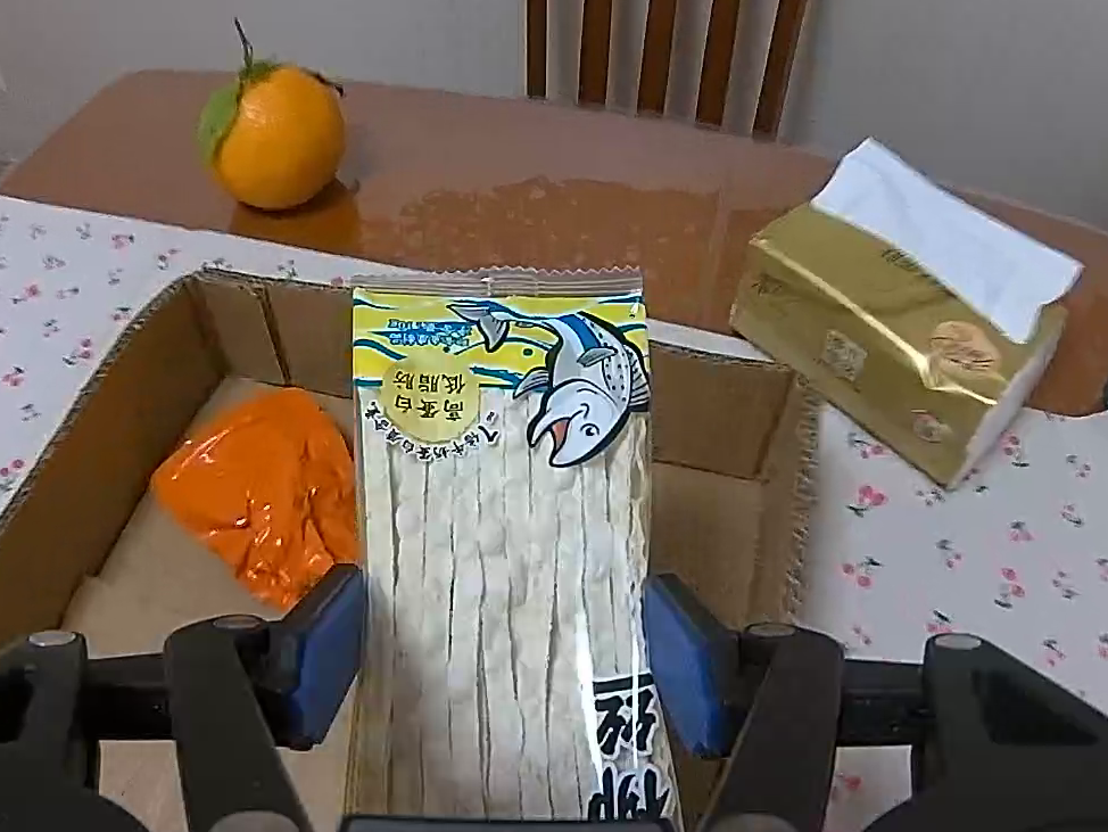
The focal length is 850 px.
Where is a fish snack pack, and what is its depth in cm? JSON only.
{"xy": [501, 395], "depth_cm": 15.1}
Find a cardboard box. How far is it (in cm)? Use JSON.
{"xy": [83, 554], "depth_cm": 29.6}
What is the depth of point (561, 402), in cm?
15.0
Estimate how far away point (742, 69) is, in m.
1.067
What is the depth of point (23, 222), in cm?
48.1
